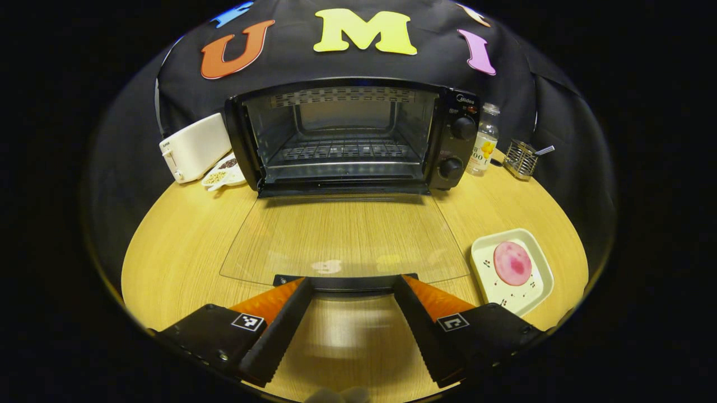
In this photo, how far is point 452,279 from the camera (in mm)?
158

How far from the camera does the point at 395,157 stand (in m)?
0.27

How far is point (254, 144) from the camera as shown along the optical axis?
20.3 centimetres

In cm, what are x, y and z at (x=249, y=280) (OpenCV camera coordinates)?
(-11.9, 9.4, 15.6)

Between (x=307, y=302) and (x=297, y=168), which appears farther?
(x=297, y=168)

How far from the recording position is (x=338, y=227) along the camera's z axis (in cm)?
22.3

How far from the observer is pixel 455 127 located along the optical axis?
0.17 metres

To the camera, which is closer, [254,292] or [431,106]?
[254,292]

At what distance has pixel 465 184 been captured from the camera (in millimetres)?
289

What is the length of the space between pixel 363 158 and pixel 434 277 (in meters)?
0.22

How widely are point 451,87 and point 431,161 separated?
0.12m

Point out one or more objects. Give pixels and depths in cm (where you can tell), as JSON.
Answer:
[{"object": "white square plate", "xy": [487, 252], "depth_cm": 17.0}, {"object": "wire holder", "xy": [520, 159]}, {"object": "white toaster", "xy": [193, 146]}, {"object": "clear bottle", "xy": [485, 146]}, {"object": "dark door handle", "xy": [345, 283], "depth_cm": 15.1}, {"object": "black electric oven", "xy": [347, 134], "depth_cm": 37.1}]

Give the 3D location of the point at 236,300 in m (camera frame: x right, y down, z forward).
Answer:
(-0.129, 0.116, 0.133)

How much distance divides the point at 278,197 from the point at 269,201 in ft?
0.08

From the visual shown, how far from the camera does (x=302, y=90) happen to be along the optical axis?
0.15 meters

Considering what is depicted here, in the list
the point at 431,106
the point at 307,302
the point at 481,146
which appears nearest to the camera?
the point at 307,302

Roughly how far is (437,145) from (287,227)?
0.752ft

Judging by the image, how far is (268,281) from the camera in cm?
15.9
